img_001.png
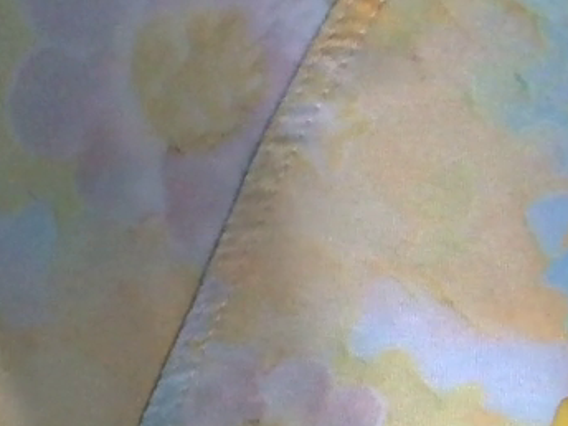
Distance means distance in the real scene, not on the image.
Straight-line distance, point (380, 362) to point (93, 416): 0.05 metres.
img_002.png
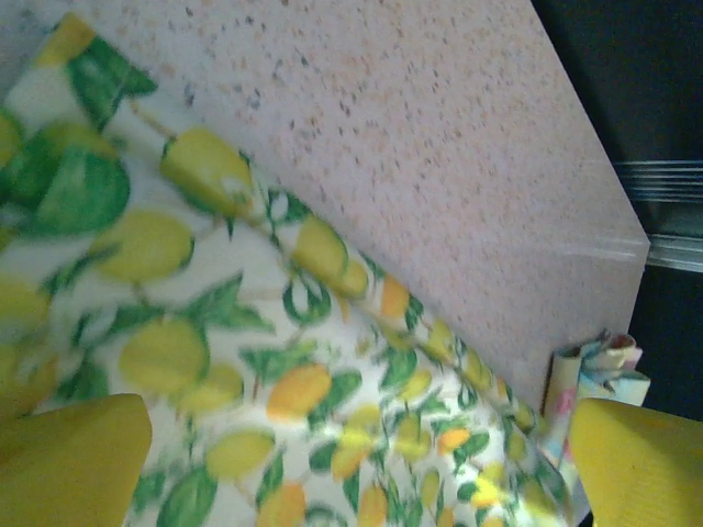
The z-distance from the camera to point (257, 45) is 0.13 metres.
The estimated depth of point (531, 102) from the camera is 0.26 metres.
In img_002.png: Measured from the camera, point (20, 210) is 0.08 metres away.
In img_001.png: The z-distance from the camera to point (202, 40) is 0.09 metres.
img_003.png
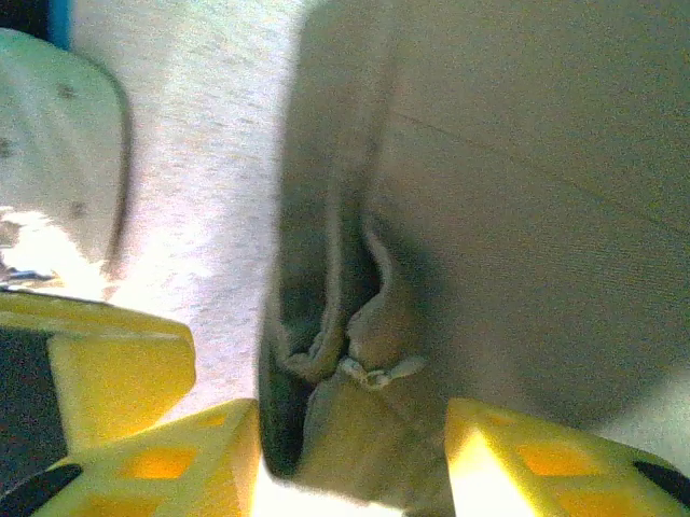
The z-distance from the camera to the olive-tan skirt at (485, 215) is 0.13 metres.
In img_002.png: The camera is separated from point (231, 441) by 0.13 metres.
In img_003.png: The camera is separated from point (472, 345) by 0.13 metres.
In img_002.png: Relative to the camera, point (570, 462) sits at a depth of 0.38 metres.
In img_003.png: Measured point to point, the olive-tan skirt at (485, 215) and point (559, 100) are 0.04 metres apart.
